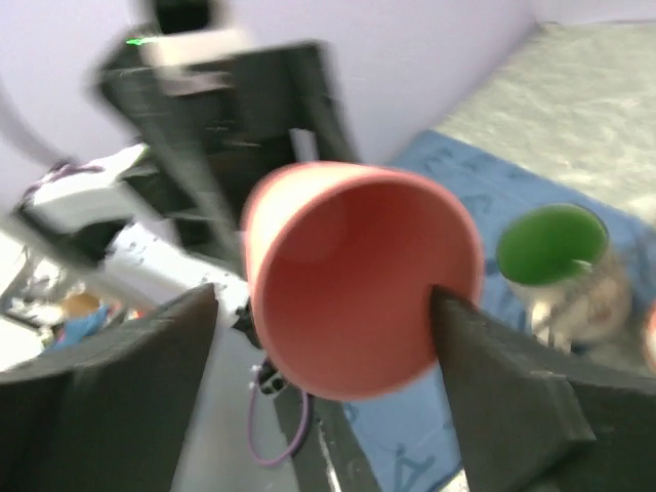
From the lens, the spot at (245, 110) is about 23.8 cm away.
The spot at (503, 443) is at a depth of 8.4 cm.
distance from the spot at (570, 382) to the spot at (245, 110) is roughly 22.2 cm
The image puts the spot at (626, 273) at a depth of 42.7 cm.
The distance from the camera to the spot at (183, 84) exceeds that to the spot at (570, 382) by 16.4 cm.
